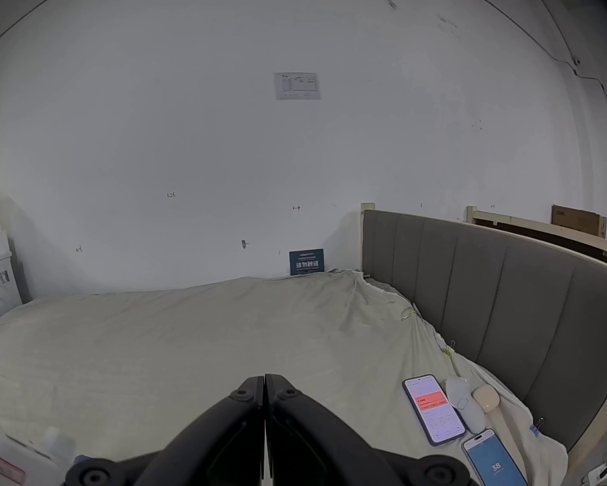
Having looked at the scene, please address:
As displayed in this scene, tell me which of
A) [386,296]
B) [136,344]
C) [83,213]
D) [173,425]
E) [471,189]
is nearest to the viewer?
[173,425]

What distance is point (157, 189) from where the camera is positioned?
1035mm

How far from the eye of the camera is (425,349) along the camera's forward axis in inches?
20.13

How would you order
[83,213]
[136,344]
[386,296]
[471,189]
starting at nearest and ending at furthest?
1. [136,344]
2. [386,296]
3. [83,213]
4. [471,189]

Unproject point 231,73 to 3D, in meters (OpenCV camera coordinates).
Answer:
(-0.324, -0.866, 1.011)

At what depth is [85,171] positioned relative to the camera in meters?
0.920

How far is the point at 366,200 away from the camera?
4.118 feet

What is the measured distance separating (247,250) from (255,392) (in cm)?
112.8

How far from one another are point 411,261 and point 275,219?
0.675m

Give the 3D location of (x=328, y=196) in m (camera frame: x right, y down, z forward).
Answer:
(0.127, -0.233, 1.214)

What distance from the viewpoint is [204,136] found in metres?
1.045

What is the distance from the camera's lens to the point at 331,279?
3.500 ft

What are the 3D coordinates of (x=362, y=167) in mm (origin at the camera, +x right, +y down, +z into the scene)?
(312, -394, 1223)

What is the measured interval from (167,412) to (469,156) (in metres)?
1.927

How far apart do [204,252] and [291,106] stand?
84.9 cm

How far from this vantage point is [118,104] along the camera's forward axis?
90.3cm

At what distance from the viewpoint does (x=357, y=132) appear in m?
1.186

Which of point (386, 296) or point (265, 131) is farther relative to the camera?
point (265, 131)

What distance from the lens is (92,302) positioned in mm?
845

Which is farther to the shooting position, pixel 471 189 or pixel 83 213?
pixel 471 189

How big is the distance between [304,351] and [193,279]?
814 millimetres

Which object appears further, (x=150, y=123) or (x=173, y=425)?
(x=150, y=123)

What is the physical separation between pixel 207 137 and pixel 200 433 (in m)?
1.224
